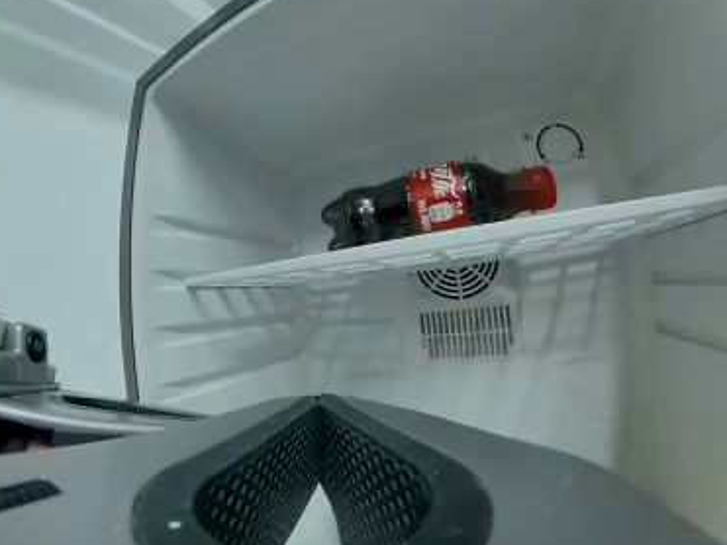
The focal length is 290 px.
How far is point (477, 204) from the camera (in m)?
0.167
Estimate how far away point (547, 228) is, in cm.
10.2
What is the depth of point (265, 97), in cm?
22.7
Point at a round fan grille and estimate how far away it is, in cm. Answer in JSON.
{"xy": [453, 285], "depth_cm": 26.3}
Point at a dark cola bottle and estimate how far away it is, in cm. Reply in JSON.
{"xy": [445, 197], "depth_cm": 17.0}
